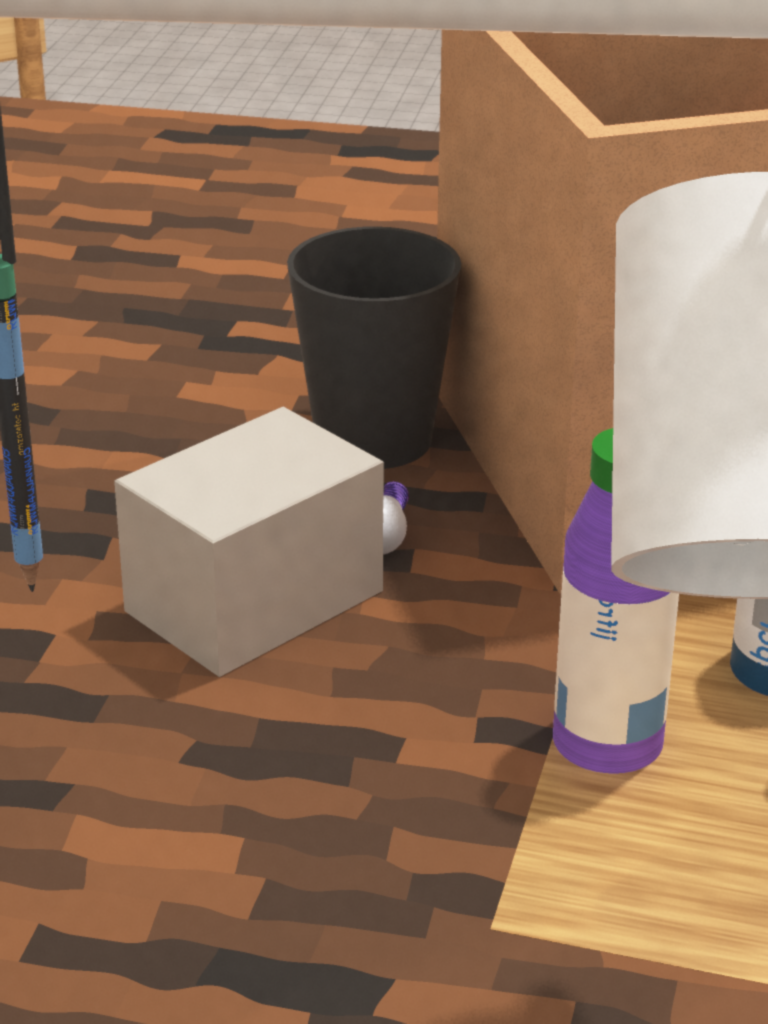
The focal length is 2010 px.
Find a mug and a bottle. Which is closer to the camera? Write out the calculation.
Mug: pixel (692, 389), depth ≈ 55.1 cm
Bottle: pixel (609, 643), depth ≈ 77.7 cm
Depths: 55.1 < 77.7
Closer to the camera: mug
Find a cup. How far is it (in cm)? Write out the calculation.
Pixel: (375, 340)
Edges: (298, 332), (445, 357)
Apparent size = √((445 − 298)² + (357 − 332)²) = 149 px
True size ≈ 7.3 cm
Depth = focal length × true size ÷ apparent size = 2010 × 7.3 ÷ 149 = 98.5 cm
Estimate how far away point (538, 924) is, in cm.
73.8
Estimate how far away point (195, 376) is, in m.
1.093
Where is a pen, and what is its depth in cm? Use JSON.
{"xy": [17, 435], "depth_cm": 61.3}
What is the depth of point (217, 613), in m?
0.846
